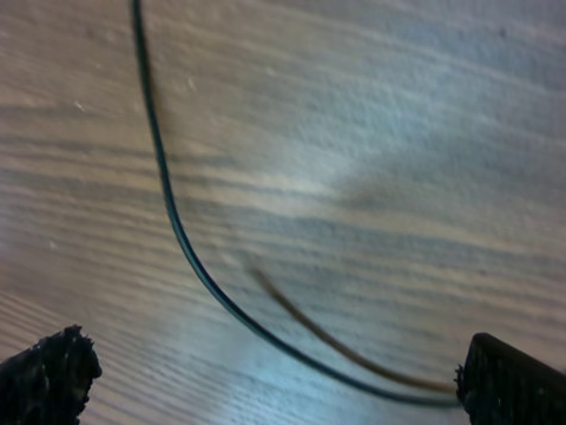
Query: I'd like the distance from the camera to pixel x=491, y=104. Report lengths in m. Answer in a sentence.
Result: It's 0.175m away.
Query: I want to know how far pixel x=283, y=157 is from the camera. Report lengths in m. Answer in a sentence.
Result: The camera is 0.195m from pixel x=283, y=157.
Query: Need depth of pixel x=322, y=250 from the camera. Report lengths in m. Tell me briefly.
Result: Roughly 0.195m from the viewpoint.
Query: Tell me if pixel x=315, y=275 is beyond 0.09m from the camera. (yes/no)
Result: Yes.
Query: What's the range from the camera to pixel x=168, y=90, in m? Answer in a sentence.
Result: I'd say 0.204m.
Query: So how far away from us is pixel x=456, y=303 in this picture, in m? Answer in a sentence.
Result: That's 0.185m.
